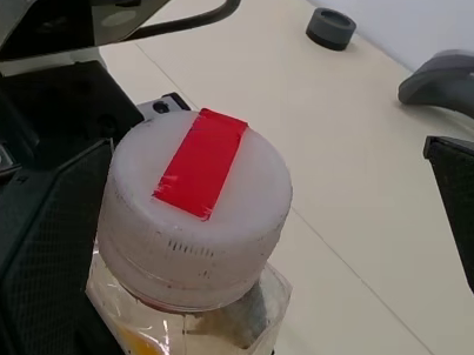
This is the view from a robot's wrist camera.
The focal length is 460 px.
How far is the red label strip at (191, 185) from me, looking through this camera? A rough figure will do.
roughly 9 centimeters
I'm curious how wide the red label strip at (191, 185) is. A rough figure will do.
roughly 1 centimeter
